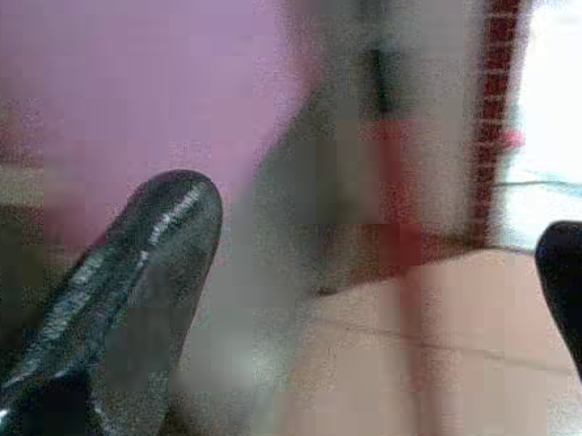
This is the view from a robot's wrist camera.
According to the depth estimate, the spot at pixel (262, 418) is 93.2 centimetres from the camera.
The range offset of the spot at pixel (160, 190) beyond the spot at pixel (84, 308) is 2.5 centimetres.
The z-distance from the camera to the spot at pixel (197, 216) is 9.2 centimetres.
